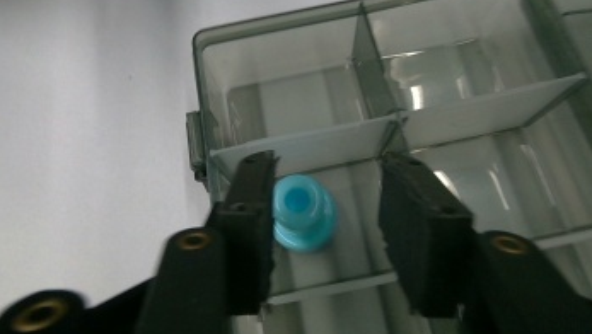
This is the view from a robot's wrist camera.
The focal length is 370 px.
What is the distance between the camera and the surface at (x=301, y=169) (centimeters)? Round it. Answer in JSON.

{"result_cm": 16}

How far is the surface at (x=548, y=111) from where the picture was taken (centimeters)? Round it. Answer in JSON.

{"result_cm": 14}

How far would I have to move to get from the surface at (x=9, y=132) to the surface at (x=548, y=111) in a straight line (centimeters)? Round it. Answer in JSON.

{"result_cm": 24}

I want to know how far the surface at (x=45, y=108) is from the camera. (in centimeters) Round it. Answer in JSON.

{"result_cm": 18}

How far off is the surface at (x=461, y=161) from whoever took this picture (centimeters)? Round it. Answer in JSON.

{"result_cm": 16}

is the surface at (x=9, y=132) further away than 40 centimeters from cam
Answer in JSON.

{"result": false}

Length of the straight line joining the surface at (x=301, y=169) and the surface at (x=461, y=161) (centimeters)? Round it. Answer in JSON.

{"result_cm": 7}

